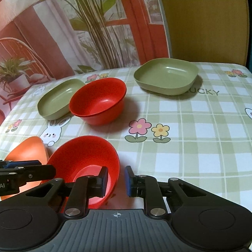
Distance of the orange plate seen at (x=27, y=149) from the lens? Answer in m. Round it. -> 0.28 meters
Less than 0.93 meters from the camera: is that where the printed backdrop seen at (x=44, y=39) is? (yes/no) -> yes
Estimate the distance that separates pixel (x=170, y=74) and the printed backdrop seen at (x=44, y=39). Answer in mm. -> 476 millimeters
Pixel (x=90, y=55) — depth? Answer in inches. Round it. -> 20 inches
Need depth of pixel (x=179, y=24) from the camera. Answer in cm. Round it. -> 37 centimeters
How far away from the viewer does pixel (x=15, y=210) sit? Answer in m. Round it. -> 0.04 meters
